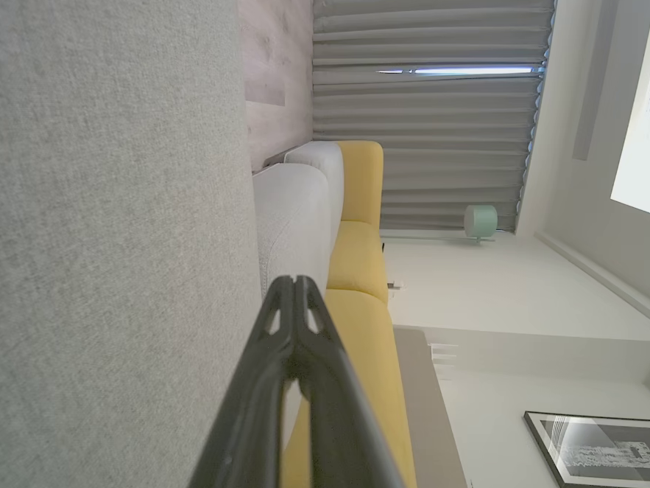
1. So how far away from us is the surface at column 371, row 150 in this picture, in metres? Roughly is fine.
~2.77 metres.
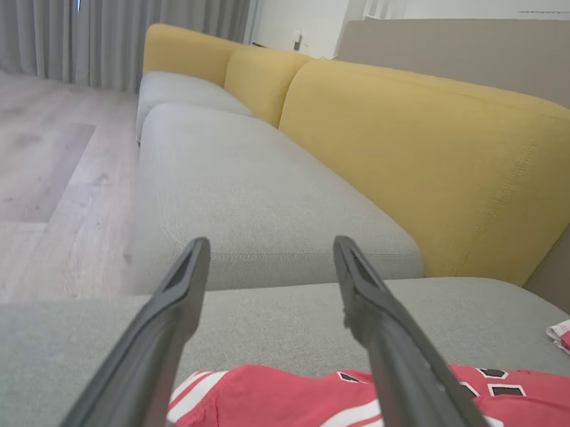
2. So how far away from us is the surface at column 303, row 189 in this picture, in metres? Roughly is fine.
~0.69 metres.
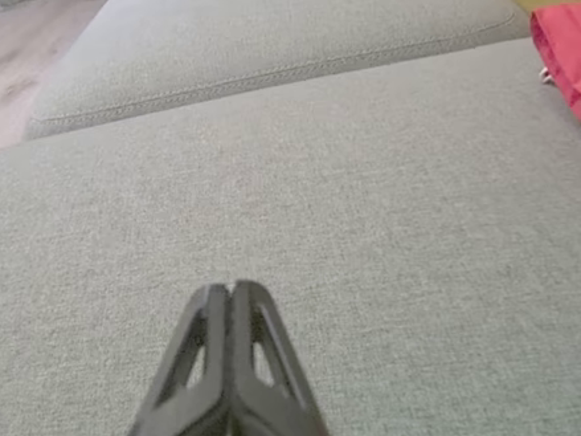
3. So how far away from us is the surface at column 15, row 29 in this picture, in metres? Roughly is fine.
~2.87 metres.
